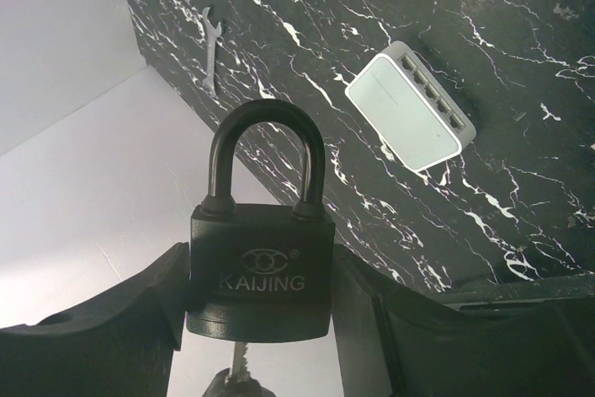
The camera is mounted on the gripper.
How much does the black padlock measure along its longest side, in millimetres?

Somewhere around 88 mm.

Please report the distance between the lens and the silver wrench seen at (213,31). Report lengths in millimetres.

Somewhere near 491 mm.

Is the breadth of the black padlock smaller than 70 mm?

yes

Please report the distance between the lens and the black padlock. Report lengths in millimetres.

Depth: 128 mm.

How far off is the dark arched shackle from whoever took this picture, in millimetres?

123 mm.

